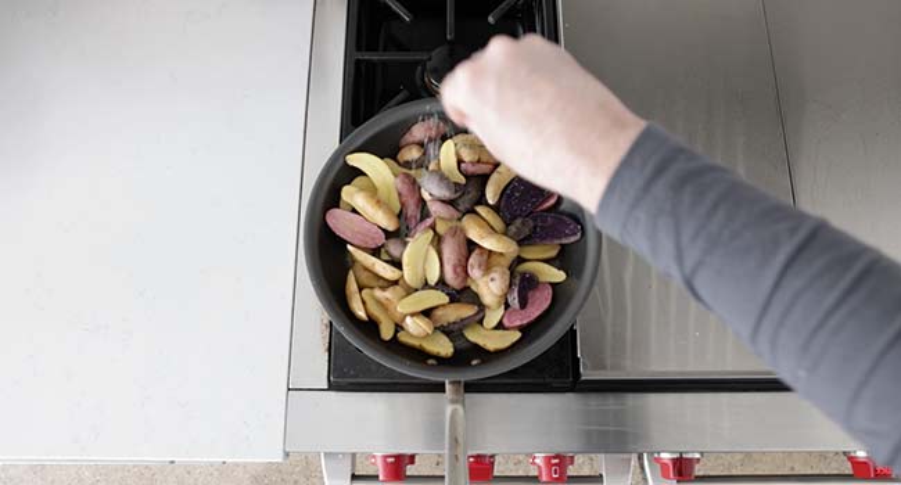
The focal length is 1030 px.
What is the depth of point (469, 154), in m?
1.099
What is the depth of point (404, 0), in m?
1.309
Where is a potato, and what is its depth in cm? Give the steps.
Location: (453, 258)
Endpoints: (453, 227), (455, 288)
Size in the image = √((455 - 453)² + (288 - 227)²) = 61 px
Actual size ≈ 6.2 cm
Depth = focal length · actual size / size in the image = 1030 · 6.2 / 61 = 104.7 cm
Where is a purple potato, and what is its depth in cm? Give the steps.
Location: (553, 229)
Endpoints: (532, 229), (581, 229)
Size in the image = 581 - 532 = 49 px
Actual size ≈ 5.0 cm
Depth = focal length · actual size / size in the image = 1030 · 5.0 / 49 = 105.1 cm
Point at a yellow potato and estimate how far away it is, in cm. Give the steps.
Location: (377, 178)
Endpoints: (358, 153), (399, 211)
Size in the image = √((399 - 358)² + (211 - 153)²) = 71 px
Actual size ≈ 7.6 cm
Depth = focal length · actual size / size in the image = 1030 · 7.6 / 71 = 110.3 cm
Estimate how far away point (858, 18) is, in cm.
130.8
